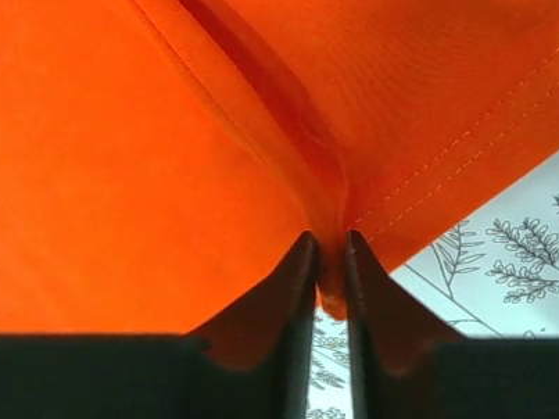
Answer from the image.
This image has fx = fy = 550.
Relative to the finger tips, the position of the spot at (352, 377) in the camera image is lower.
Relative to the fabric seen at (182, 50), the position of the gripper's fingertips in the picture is lower.
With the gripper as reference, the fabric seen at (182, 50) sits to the left.
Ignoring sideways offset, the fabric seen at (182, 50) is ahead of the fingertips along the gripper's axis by 0.033 metres.
